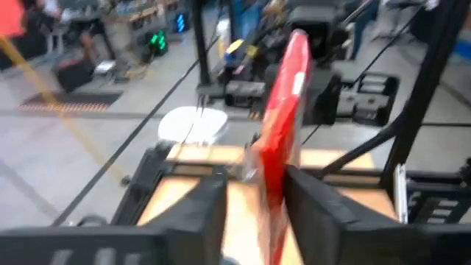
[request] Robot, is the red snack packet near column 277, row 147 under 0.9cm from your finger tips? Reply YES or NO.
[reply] NO.
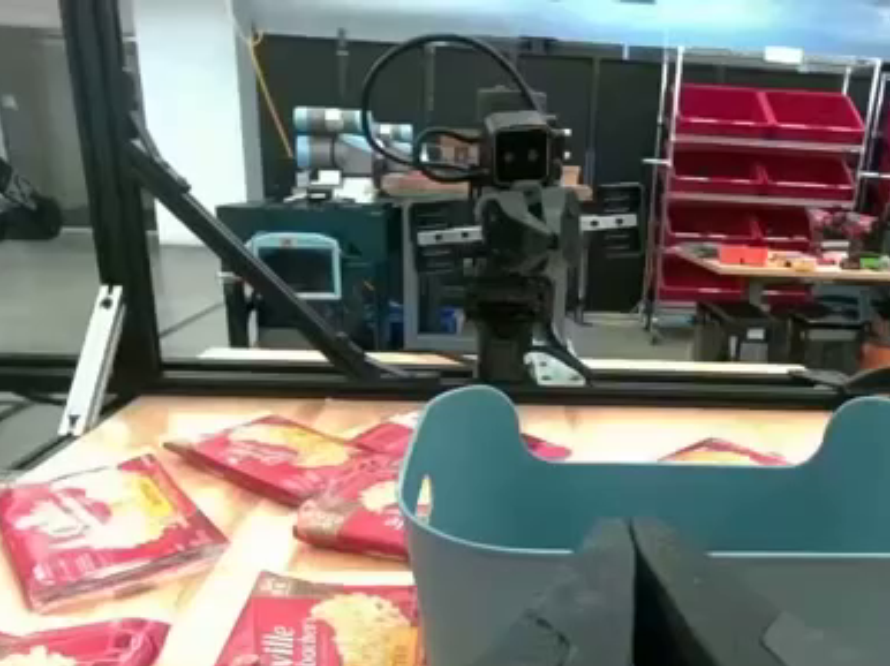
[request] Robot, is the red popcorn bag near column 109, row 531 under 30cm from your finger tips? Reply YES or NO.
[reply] NO.
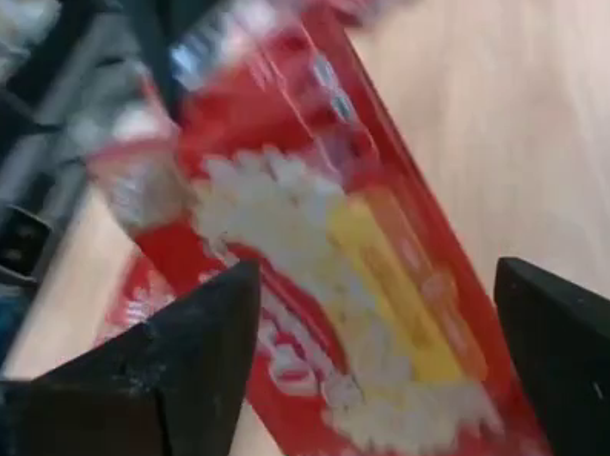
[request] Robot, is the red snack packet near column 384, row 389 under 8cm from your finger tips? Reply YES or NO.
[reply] YES.
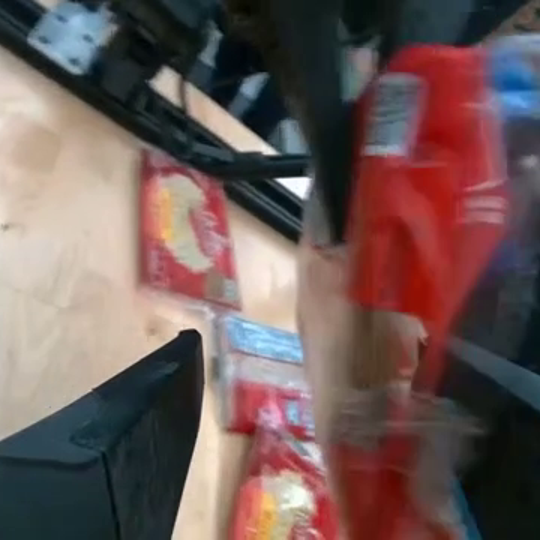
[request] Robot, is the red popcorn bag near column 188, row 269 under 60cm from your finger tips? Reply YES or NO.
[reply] YES.
